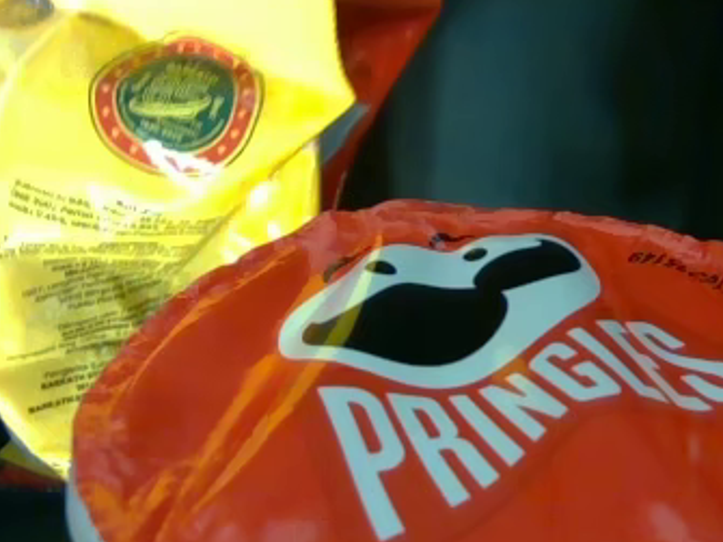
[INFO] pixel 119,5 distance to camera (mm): 126
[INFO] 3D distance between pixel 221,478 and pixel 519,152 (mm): 151
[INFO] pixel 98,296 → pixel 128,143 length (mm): 38
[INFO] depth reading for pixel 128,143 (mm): 131
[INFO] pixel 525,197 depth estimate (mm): 199
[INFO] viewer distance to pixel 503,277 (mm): 97
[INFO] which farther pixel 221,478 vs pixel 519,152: pixel 519,152
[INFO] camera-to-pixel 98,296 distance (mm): 153
